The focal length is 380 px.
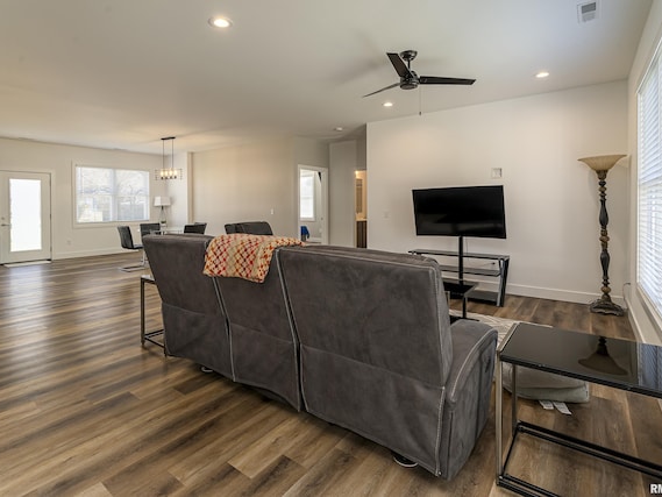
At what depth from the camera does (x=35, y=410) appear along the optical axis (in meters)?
2.22

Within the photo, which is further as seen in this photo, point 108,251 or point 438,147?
point 108,251

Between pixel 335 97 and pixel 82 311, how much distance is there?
4.04 m

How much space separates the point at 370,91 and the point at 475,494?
172 inches

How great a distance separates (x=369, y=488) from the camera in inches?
65.3

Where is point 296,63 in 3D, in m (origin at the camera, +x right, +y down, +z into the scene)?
(-0.36, -1.87, 3.86)

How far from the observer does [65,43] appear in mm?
3281

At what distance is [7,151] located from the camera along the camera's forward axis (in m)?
7.70

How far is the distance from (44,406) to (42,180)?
798 cm

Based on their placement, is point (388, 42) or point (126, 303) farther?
point (126, 303)

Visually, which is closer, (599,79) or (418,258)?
(418,258)

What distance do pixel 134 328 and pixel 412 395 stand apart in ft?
10.1

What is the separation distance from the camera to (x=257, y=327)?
7.26 feet

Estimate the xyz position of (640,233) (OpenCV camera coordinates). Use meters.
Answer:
(2.81, -0.14, 3.60)

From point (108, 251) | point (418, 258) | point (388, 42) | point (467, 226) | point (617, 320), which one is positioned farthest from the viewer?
point (108, 251)

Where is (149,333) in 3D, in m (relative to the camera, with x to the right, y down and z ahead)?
(-1.67, 0.78, 3.46)

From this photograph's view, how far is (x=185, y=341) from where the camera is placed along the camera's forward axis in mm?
2713

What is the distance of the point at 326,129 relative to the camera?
7.13 meters

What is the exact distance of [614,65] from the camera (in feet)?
13.3

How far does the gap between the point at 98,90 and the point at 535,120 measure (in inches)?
216

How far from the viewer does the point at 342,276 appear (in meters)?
1.68

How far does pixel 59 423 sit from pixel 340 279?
71.6 inches

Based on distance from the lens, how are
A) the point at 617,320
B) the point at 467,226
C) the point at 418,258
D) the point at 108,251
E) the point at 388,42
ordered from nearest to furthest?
1. the point at 418,258
2. the point at 388,42
3. the point at 617,320
4. the point at 467,226
5. the point at 108,251
